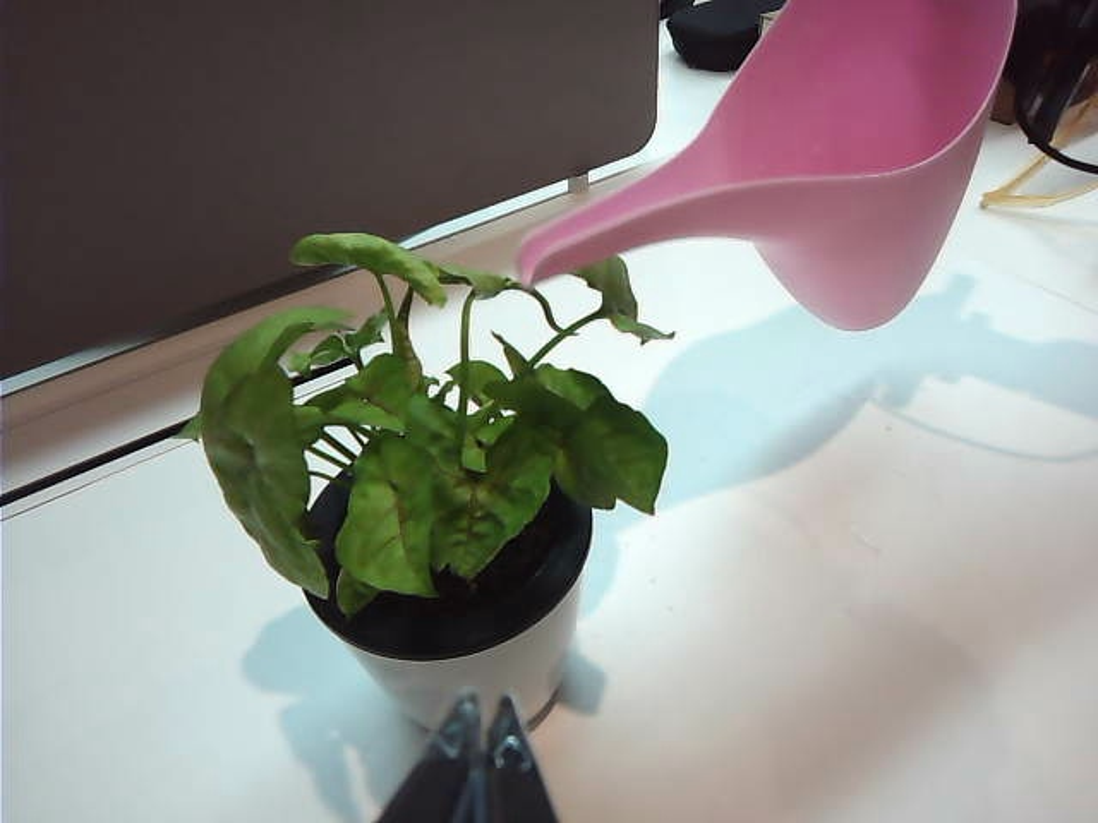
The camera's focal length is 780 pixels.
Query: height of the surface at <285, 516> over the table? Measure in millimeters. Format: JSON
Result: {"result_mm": 239}
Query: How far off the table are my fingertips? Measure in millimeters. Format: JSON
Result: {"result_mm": 309}
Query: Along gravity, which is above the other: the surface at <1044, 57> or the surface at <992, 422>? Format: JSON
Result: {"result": "surface at <1044, 57>"}
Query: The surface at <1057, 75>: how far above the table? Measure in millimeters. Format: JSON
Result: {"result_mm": 248}
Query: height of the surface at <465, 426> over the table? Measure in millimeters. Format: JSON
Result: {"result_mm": 210}
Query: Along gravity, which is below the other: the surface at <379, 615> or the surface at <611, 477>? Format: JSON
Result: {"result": "surface at <379, 615>"}
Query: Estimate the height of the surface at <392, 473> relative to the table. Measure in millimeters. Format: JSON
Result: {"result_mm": 211}
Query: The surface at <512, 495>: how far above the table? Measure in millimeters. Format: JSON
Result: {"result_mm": 196}
